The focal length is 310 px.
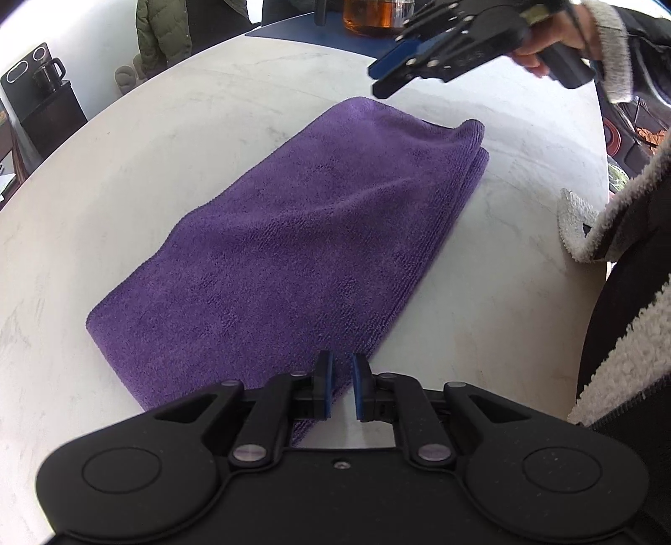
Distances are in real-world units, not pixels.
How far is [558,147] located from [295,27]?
1.625 ft

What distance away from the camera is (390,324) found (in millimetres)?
167

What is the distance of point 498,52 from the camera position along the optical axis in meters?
0.149

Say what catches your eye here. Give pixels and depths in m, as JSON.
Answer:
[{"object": "pale marbled table", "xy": [125, 176], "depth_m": 0.227}]

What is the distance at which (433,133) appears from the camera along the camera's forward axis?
0.245m

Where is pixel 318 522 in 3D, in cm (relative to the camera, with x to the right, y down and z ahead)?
(-0.4, 3.9, 4.2)

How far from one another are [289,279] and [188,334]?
6.6 cm

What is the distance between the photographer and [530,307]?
0.176 m

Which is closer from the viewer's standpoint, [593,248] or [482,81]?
[593,248]

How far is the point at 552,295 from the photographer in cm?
18.2

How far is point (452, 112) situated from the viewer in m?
0.287

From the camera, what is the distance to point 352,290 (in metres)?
0.175

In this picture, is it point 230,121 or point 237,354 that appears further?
point 230,121

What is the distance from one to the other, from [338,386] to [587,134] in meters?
0.475

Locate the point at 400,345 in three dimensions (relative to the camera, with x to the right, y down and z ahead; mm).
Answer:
(30, 30, 162)

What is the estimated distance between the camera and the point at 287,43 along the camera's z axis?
0.376m

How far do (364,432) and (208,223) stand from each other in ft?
0.513
